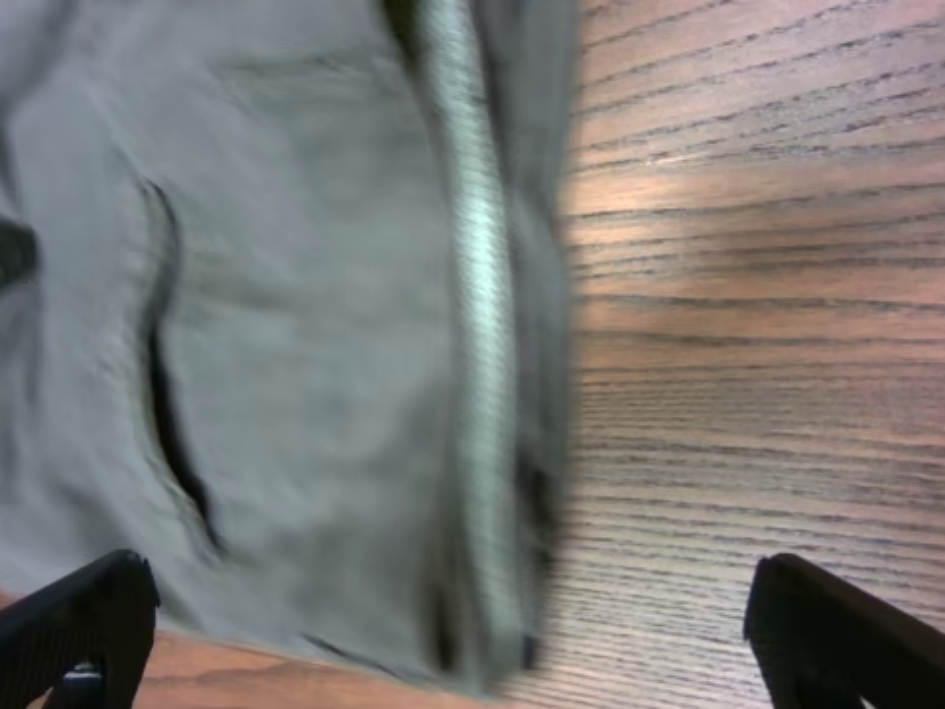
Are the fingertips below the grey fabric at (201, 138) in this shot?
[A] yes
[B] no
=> A
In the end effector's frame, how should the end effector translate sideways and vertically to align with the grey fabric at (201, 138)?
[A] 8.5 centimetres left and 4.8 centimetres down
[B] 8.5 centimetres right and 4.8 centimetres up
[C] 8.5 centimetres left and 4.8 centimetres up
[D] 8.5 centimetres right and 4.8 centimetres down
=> C
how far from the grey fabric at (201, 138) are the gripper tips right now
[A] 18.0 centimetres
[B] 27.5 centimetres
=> A
